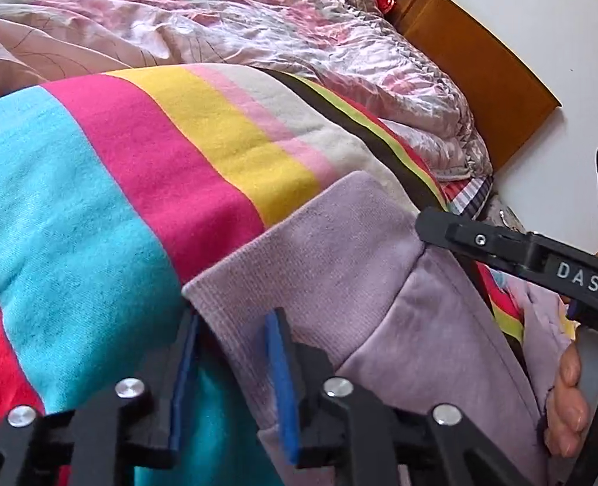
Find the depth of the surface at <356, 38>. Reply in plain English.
111.5 cm or so.
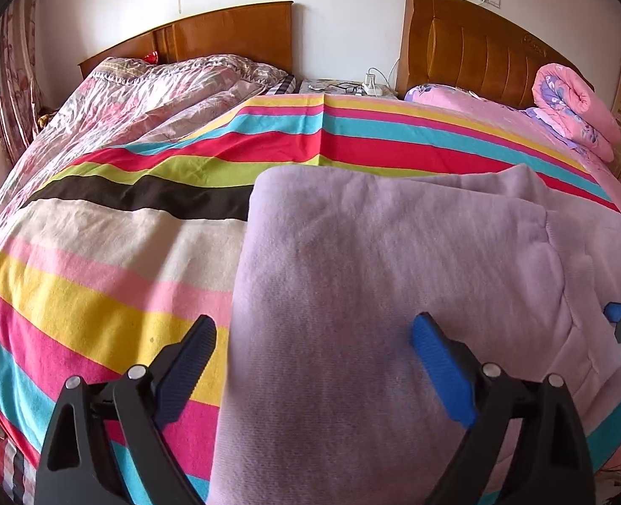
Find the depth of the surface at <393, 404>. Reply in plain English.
9.3 cm or so.
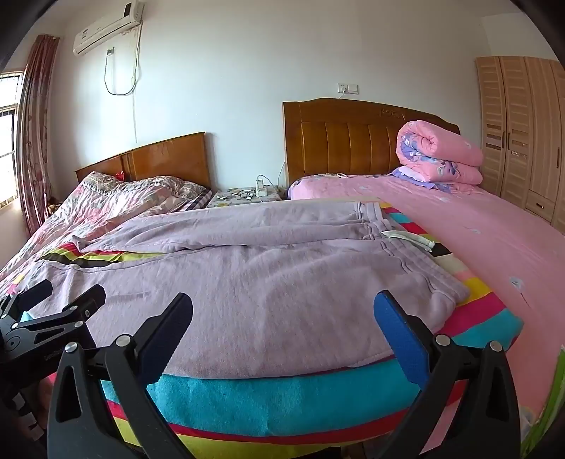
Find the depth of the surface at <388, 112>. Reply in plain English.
143.6 cm or so.
